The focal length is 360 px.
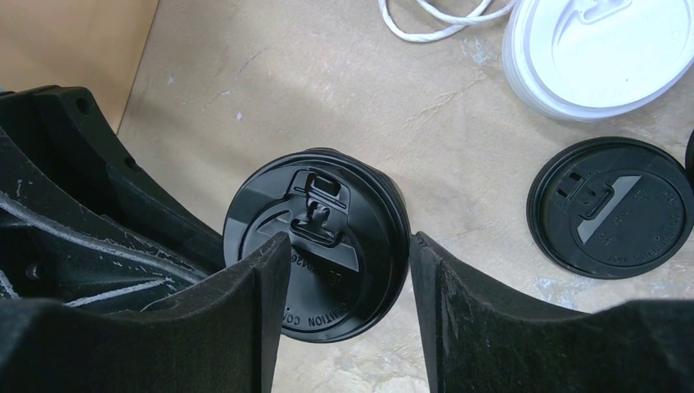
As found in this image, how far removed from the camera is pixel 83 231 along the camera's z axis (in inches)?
5.39

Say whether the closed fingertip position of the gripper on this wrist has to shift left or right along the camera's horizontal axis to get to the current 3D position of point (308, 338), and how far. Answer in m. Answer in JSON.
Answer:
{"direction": "left", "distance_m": 0.019}

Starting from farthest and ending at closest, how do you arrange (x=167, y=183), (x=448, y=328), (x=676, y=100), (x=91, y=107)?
(x=167, y=183) > (x=676, y=100) > (x=91, y=107) > (x=448, y=328)

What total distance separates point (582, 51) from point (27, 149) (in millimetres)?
258

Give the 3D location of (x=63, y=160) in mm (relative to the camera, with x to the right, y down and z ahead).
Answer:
(-128, -18, 155)

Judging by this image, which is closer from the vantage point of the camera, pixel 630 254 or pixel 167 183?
pixel 630 254

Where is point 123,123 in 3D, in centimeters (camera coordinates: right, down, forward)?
(-20.7, -7.1, 31.6)

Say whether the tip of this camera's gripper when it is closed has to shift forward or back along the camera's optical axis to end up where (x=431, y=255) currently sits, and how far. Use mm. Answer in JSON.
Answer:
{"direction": "back", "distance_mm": 37}

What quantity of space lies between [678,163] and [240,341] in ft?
0.832

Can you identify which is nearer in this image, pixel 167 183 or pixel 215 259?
pixel 215 259

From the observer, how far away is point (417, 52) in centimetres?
24.2

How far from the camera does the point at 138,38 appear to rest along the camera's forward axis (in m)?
0.289

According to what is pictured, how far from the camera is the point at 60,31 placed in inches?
9.23

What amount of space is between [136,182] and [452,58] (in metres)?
0.202

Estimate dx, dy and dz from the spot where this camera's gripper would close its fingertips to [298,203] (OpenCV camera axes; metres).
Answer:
(-0.022, -0.015, 0.005)

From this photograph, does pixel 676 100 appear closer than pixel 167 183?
Yes

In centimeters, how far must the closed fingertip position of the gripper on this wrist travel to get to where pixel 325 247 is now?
1.2

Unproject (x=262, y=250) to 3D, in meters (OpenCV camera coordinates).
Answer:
(-0.030, 0.016, 0.117)

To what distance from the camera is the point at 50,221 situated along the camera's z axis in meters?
0.129

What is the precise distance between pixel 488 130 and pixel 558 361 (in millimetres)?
211

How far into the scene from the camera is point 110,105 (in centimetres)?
29.6

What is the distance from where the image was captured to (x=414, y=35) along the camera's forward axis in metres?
0.238

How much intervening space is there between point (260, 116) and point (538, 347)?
0.265m

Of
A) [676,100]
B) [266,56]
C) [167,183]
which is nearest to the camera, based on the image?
[676,100]

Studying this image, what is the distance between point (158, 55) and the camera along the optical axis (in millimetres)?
297

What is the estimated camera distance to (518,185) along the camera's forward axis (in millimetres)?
237

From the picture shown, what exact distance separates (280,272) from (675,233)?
8.91 inches
